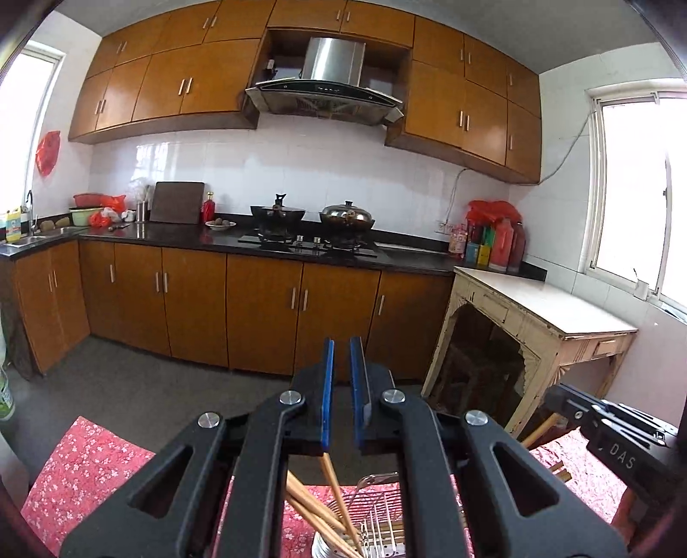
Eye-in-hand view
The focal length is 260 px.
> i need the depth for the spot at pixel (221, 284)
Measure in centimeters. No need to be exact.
120 centimeters.
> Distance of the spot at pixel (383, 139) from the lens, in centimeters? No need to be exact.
161 centimeters.
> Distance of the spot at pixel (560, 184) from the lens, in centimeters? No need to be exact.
123 centimeters.
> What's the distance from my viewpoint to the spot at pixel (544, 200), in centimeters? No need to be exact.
141 centimeters.
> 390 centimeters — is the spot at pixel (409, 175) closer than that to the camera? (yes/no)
Yes.
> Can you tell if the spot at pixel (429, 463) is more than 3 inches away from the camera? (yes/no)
No.
